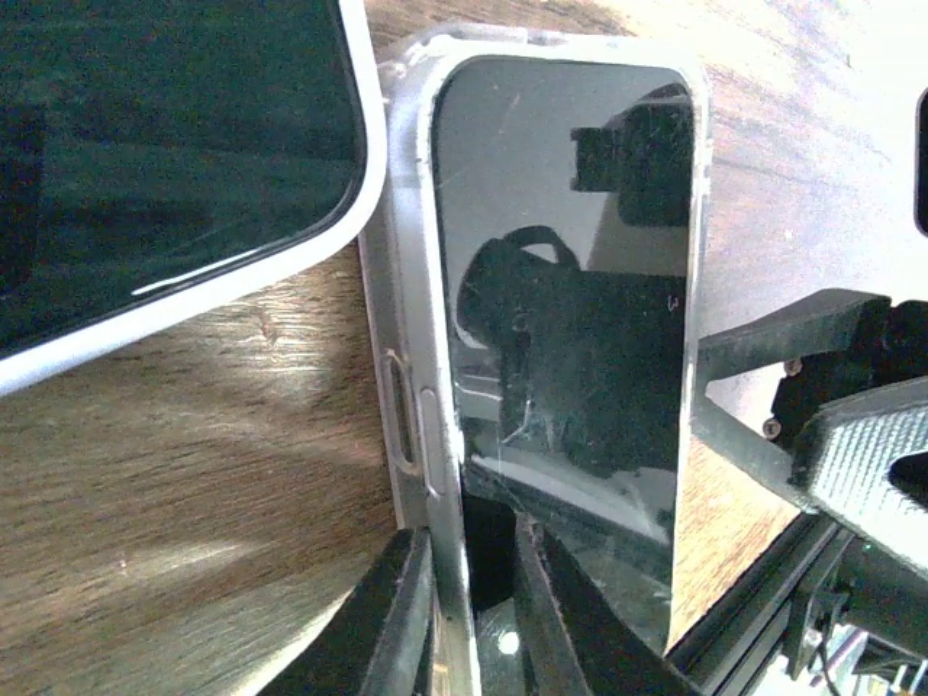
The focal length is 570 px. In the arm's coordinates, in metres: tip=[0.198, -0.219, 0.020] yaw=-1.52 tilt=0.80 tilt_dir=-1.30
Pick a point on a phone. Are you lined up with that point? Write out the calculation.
Phone: at (160, 144)
Where the gripper would land if it went straight down: (473, 559)
Offset right in the image ~ -0.039 m
Offset up in the image ~ 0.064 m
Image right, in the arm's axes = (cos(yaw), sin(yaw)) = (cos(-1.52), sin(-1.52)) = (0.051, -0.999)
Image up, in the arm's axes = (-sin(yaw), cos(yaw)) = (0.999, 0.051)
Move = offset right * image right + offset up * image up = -0.039 * (0.051, -0.999) + 0.064 * (0.999, 0.051) = (0.062, 0.042) m
New position = tip + move = (0.198, -0.219) + (0.062, 0.042) = (0.260, -0.177) m
Length of the move = sqrt(0.062**2 + 0.042**2) = 0.075 m
Lined up (within 0.02 m)? 0.075 >= 0.02, so no
